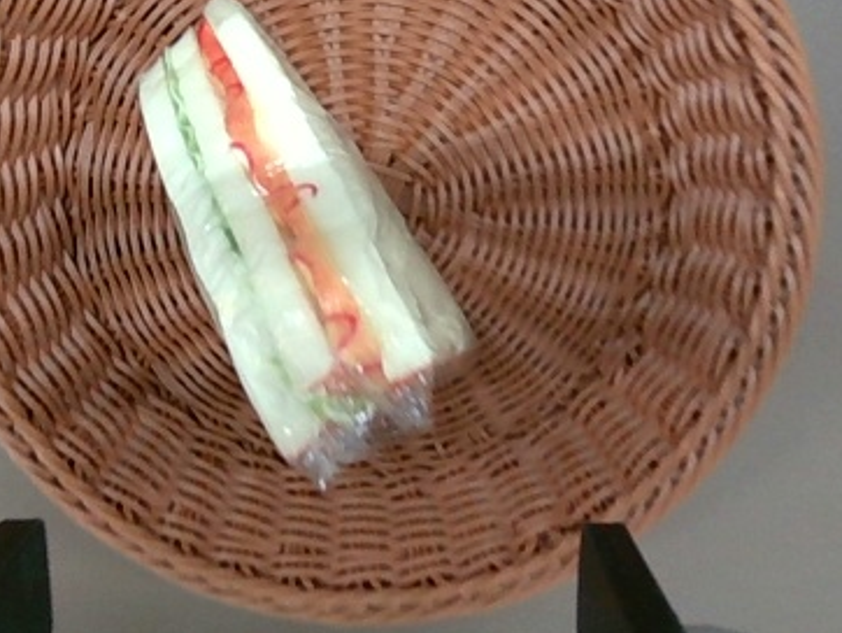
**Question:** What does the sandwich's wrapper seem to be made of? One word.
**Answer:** Plastic

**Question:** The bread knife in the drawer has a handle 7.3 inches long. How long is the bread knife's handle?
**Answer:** 7.3 inches

**Question:** Give the horizontal offset in the image from the fingertips to the basket at (x=615, y=52). Use mm. A rough figure will do.
**Answer:** 93 mm to the right

**Question:** How far vertically does the basket at (x=615, y=52) sit from the gripper's forward line, in the gripper's own frame (mm)? A rough figure will do.
**Answer:** 94 mm up

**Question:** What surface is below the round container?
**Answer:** It is on a plain gray surface.

**Question:** Tell me whether the jaws would still fall short of the basket at (x=615, y=52) once pushed 300 mm along their axis. Yes or no?
**Answer:** no

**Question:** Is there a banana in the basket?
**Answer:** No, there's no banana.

